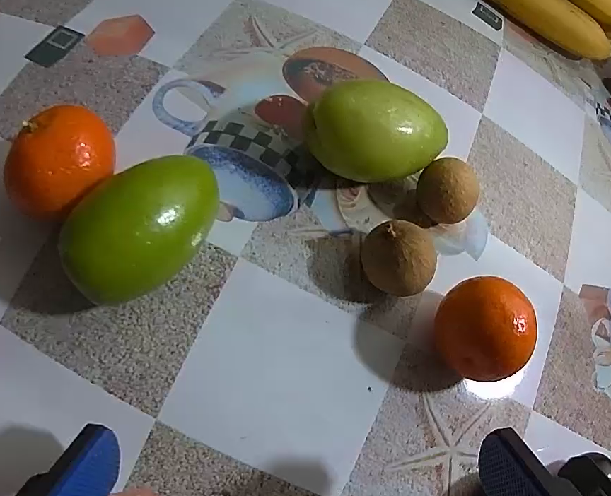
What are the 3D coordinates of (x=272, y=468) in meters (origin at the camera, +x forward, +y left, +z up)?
(0.130, 0.011, -0.072)

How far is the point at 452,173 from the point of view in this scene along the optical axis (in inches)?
6.12

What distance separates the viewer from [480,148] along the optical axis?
194 millimetres

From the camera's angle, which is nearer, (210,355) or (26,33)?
(210,355)

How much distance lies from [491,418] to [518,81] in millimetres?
184

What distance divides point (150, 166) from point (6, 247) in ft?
0.228

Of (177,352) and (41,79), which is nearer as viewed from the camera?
(177,352)

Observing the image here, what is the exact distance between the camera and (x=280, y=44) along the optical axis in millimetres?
188

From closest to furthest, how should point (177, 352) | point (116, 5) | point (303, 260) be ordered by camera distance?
point (177, 352)
point (303, 260)
point (116, 5)

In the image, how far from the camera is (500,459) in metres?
0.093

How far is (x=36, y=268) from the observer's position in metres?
0.135

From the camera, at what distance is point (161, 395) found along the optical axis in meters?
0.131

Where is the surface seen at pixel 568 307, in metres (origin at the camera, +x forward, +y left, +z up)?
(0.177, -0.125, -0.025)

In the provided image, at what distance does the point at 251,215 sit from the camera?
6.24 inches

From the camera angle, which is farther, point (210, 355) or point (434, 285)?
point (434, 285)

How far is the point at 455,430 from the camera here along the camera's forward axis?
0.147 metres

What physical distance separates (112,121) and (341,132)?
9.2 cm

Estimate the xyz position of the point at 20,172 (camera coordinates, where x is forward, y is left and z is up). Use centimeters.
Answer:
(11.3, 8.8, 2.6)

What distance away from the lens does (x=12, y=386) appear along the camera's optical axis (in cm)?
11.9

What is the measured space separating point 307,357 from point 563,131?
0.196 metres

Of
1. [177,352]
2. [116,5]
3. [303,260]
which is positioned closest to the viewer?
[177,352]

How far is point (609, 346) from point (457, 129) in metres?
0.132

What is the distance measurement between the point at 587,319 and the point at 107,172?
0.703 ft
